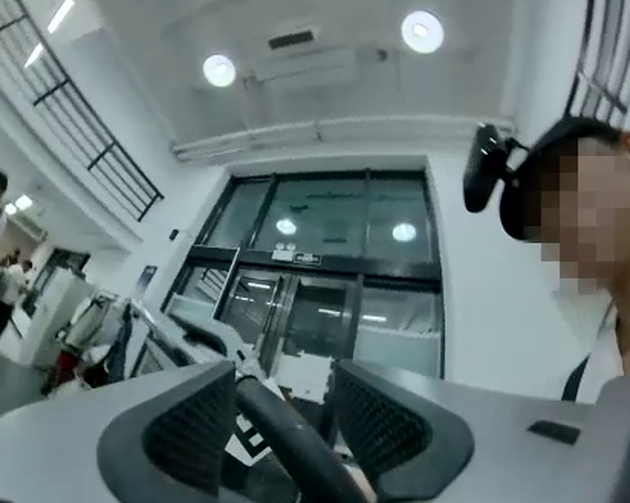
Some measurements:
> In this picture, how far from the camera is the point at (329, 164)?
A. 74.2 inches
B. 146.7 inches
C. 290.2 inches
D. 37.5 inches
B.
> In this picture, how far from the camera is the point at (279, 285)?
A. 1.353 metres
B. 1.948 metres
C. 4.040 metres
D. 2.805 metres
D.
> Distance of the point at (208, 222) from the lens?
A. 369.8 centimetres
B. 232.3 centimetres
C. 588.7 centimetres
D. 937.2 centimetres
A.
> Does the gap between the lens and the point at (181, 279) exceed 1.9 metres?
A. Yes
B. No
A.
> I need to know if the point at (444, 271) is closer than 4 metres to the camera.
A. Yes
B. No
A.
